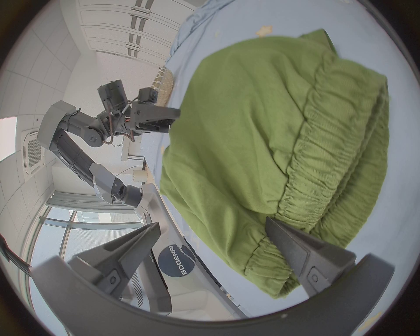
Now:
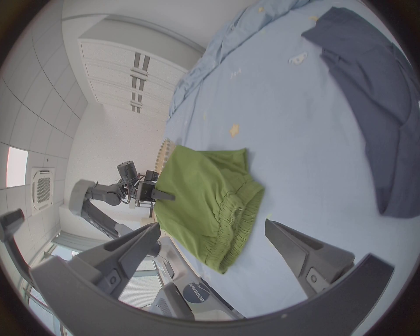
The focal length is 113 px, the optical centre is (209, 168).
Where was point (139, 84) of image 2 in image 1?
[139, 24]
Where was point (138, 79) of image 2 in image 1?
[138, 18]
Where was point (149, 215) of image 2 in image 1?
[142, 168]
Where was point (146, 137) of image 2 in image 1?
[142, 84]
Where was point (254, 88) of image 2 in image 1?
out of view
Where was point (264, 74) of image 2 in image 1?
out of view
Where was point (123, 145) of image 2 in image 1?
hidden
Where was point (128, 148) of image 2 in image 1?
hidden
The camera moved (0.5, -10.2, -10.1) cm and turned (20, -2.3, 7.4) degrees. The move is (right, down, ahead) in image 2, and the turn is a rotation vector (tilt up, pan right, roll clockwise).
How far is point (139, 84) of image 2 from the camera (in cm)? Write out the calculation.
In image 1: (139, 24)
Lens distortion: too large to triangulate
Depth ≈ 124.1 cm
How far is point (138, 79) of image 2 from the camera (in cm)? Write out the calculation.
In image 1: (138, 18)
Lens distortion: too large to triangulate
Depth ≈ 113.2 cm
